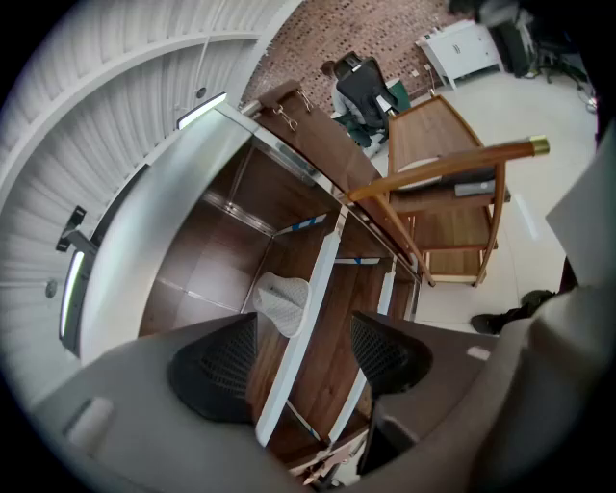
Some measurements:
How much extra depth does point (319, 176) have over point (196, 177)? Around 0.111 m deeper.
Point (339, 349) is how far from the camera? Roughly 0.451 m from the viewpoint.
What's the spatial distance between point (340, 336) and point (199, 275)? Roughly 0.561 m.
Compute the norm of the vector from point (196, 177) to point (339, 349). My estimate is 0.605 m.
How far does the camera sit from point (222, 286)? I'd estimate 0.500 m.
